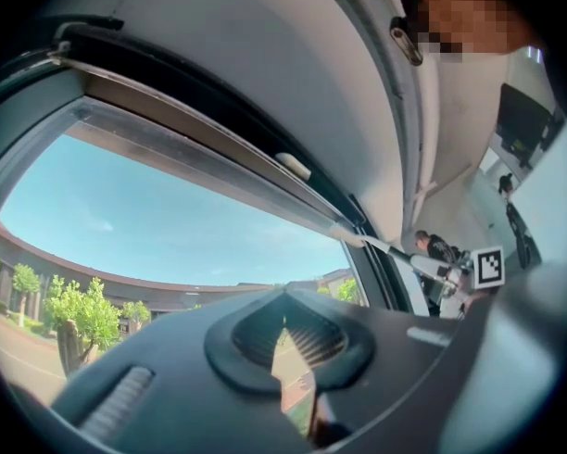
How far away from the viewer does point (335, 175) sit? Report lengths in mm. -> 431 millimeters
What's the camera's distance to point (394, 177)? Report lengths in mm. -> 499 millimeters
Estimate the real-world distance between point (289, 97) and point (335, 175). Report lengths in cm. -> 28.2 centimeters
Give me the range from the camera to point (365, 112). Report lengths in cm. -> 26.0 centimeters
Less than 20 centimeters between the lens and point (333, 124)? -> no
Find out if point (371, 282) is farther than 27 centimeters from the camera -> yes
